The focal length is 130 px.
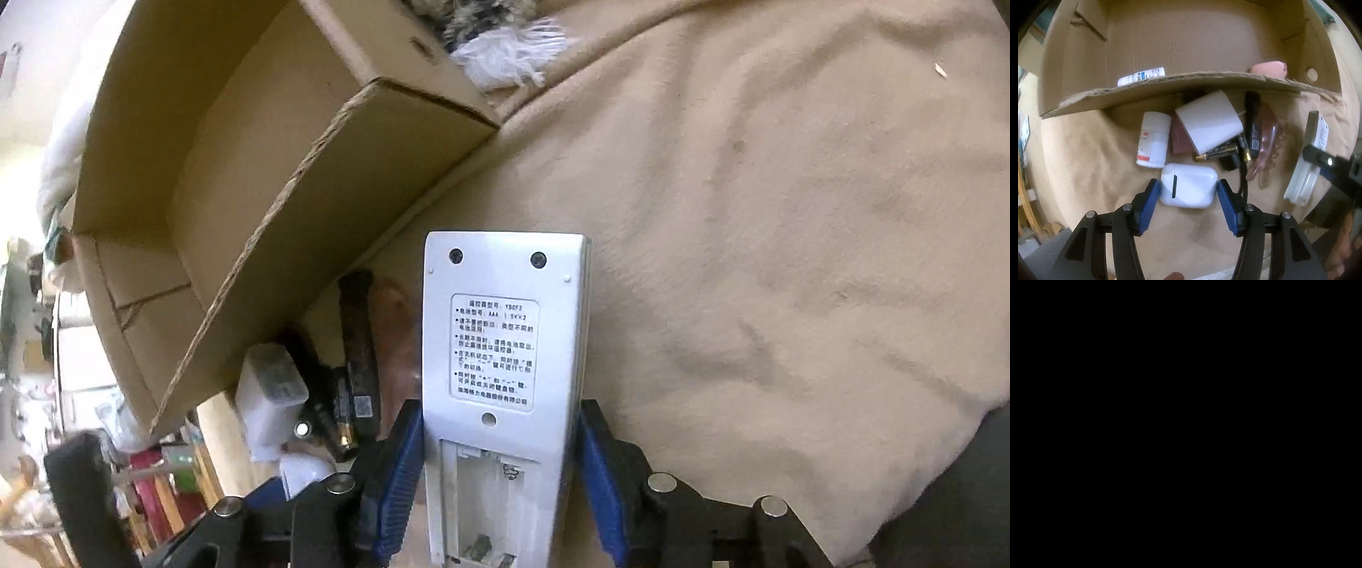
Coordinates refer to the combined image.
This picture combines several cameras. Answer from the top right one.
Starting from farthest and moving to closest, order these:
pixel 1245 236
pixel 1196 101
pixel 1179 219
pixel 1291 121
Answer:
pixel 1291 121 → pixel 1179 219 → pixel 1196 101 → pixel 1245 236

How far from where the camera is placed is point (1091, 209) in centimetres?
12.5

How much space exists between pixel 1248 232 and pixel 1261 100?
16.3cm

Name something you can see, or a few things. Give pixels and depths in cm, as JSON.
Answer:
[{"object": "earbud case", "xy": [1190, 184], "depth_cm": 11.2}]

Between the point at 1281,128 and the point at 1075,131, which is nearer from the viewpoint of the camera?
the point at 1075,131

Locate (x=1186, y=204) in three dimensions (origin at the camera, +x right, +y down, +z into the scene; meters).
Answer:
(-0.002, 0.051, 0.110)

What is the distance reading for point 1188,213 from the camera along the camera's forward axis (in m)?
0.137

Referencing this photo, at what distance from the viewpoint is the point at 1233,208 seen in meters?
0.074

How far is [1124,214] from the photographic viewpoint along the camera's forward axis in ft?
0.209

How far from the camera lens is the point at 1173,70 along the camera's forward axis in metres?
0.137

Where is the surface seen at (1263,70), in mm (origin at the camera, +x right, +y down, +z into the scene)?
(95, -98, 129)

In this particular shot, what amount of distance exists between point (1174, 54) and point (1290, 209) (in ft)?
0.927

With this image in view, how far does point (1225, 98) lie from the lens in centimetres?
10.8

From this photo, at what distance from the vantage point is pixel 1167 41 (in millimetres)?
126

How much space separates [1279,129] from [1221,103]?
0.359 ft

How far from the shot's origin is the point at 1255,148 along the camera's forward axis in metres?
0.141

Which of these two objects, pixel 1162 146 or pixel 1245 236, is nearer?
pixel 1245 236
